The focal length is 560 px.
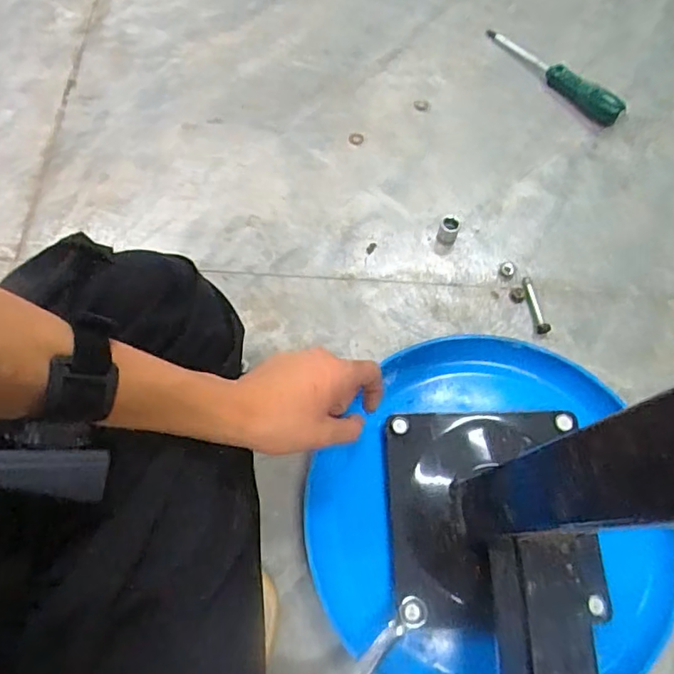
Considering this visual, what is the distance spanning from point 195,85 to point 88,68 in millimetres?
122

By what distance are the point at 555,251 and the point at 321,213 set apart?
0.799 feet

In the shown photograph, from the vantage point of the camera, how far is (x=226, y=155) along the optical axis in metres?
0.608

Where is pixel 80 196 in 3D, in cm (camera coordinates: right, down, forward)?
(-27.1, -14.7, 59.0)

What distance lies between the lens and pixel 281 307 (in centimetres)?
54.0

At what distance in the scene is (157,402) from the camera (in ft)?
1.076

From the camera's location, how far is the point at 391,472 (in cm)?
47.0

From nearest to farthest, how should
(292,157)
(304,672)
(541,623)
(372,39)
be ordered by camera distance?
(541,623) → (304,672) → (292,157) → (372,39)

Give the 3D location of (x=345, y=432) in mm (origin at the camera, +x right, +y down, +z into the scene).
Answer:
(7, 71, 415)

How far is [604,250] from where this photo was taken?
574 millimetres

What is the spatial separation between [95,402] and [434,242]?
1.237 feet

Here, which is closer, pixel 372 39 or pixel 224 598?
pixel 224 598

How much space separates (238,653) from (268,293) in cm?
30.7

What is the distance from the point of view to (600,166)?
0.618 meters

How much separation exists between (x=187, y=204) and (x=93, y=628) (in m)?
0.407

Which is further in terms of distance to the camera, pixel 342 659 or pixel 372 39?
pixel 372 39

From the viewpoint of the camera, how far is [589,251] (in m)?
0.574

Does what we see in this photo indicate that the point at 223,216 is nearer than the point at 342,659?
No

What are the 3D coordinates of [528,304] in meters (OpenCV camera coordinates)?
(0.187, -0.032, 0.548)

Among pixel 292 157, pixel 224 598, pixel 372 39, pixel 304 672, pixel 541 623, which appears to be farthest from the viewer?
pixel 372 39

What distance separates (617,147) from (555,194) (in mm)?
98

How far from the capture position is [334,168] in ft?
1.996

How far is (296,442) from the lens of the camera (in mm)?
389
